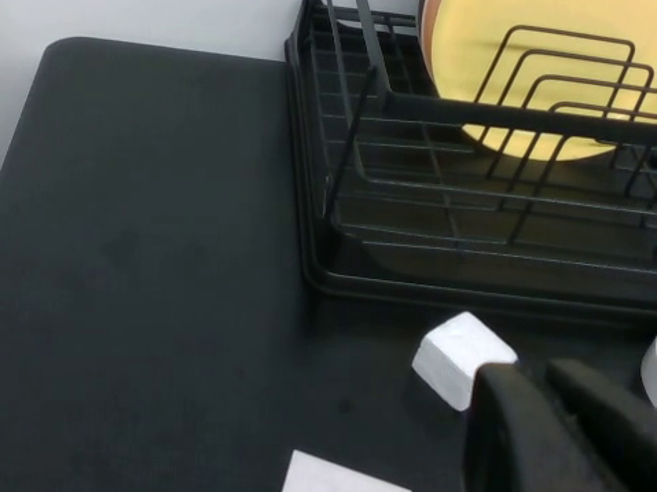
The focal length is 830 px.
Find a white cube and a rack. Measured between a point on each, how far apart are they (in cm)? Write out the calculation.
White cube: pixel (451, 353), depth ≈ 42.3 cm
Rack: pixel (417, 215), depth ≈ 53.4 cm
Offset across the image ≈ 7.1 cm
Depth offset = 53.4 − 42.3 = 11.1 cm
Straight-line distance = √(offset across the image² + depth offset²) = √(7.1² + 11.1²) = 13.2 cm
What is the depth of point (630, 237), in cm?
54.0
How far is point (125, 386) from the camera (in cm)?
41.7
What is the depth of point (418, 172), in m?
0.570
